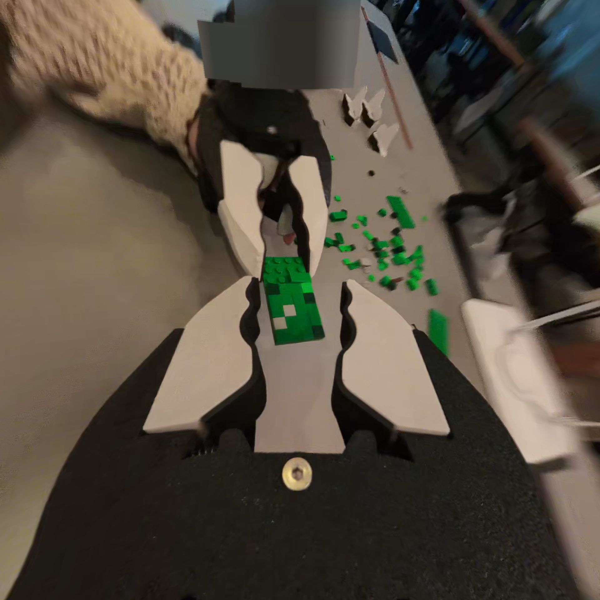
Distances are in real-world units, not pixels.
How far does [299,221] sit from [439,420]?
0.15 m

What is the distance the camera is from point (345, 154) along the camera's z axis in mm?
424

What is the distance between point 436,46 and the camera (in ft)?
9.63

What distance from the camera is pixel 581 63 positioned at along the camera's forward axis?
3308 millimetres

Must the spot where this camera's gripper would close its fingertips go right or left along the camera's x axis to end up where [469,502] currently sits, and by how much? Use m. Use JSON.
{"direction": "right", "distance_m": 0.033}

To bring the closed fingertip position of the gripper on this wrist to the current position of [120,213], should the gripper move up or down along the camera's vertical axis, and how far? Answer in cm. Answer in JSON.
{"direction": "up", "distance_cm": 6.5}

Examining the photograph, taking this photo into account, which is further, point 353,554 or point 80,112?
point 80,112

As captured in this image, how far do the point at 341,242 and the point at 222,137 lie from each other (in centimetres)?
19.3

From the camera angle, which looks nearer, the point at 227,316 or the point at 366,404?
the point at 366,404

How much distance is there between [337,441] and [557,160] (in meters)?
2.05

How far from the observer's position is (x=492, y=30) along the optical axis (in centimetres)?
209.1

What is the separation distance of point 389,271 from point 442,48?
4490mm

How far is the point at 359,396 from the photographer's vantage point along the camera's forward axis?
69 mm

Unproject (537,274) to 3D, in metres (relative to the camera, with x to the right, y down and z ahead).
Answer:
(1.995, -0.216, 2.113)

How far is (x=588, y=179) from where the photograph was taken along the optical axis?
1449 mm

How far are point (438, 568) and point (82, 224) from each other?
0.27 metres

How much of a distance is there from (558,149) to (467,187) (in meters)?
1.20

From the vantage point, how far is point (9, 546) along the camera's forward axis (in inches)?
4.88

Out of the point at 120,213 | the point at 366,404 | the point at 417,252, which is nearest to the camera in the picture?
the point at 366,404

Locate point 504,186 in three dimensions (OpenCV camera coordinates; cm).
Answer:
(156.9, -86.7, 192.8)

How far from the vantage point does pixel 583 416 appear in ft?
6.31

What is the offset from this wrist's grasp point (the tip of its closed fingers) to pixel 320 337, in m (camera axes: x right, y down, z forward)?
(0.013, 0.033, 0.015)

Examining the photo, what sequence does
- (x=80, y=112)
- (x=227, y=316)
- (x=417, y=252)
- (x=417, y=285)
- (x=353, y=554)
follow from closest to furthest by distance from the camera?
(x=353, y=554) < (x=227, y=316) < (x=80, y=112) < (x=417, y=285) < (x=417, y=252)

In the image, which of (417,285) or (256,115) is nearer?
(256,115)

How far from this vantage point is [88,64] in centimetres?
20.8

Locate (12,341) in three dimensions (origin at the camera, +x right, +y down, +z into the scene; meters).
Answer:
(-0.176, 0.025, 0.154)

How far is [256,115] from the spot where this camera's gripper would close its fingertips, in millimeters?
123
